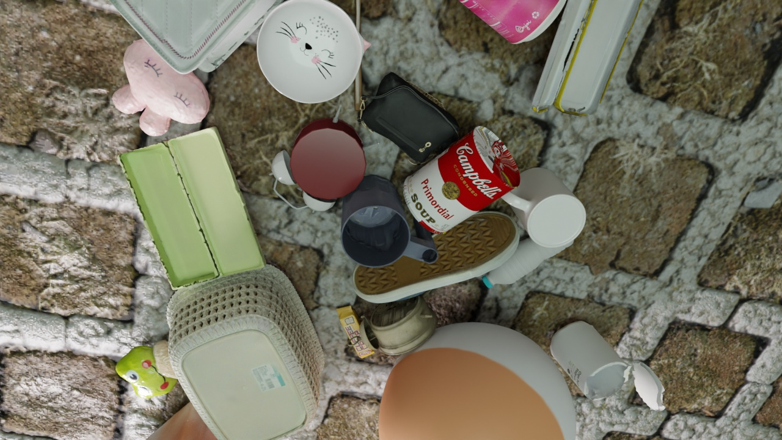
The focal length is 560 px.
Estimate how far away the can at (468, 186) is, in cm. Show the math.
Opposite edges: (409, 211), (507, 148)
True span ≈ 14.3 cm
Span in the image = √((507 − 409)² + (211 − 148)²) = 117 px
Depth = focal length × true span ÷ span in the image = 560 × 14.3 ÷ 117 = 68.4 cm
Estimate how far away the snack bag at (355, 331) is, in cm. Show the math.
Opposite edges: (342, 306), (368, 356)
True span ≈ 8.4 cm
Span in the image = √((368 − 342)² + (356 − 306)²) = 56 px
Depth = focal length × true span ÷ span in the image = 560 × 8.4 ÷ 56 = 84.0 cm
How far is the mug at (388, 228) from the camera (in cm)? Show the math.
Opposite edges: (340, 237), (433, 238)
True span ≈ 11.7 cm
Span in the image = √((433 − 340)² + (238 − 237)²) = 93 px
Depth = focal length × true span ÷ span in the image = 560 × 11.7 ÷ 93 = 70.5 cm
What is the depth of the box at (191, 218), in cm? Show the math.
Opposite edges: (166, 141), (217, 277)
True span ≈ 18.2 cm
Span in the image = √((217 − 166)² + (277 − 141)²) = 145 px
Depth = focal length × true span ÷ span in the image = 560 × 18.2 ÷ 145 = 70.3 cm
